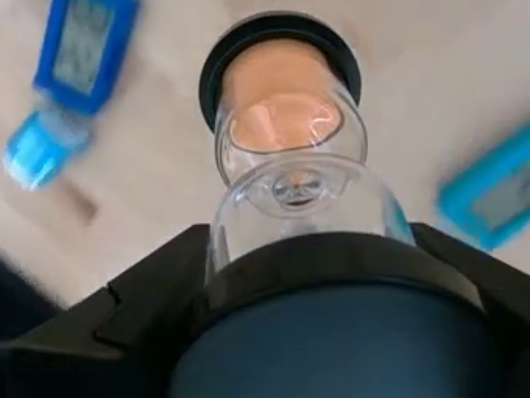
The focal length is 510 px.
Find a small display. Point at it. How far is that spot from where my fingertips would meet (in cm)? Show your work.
Where the fingertips would meet: at (308, 242), depth: about 10.9 cm
Small display: at (88, 24), depth: about 22.9 cm
Forward = object depth - fingertip depth = 22.9 - 10.9 = 12.0 cm
Right of the fingertips: about -8.9 cm
Down from the fingertips: about -7.9 cm
Distance = sqrt(forward^2 + right^2 + down^2) = sqrt(12.0^2 + (-8.9)^2 + (-7.9)^2) = 16.9 cm
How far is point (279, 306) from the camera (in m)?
0.061
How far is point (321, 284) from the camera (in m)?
0.060
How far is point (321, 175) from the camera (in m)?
0.089
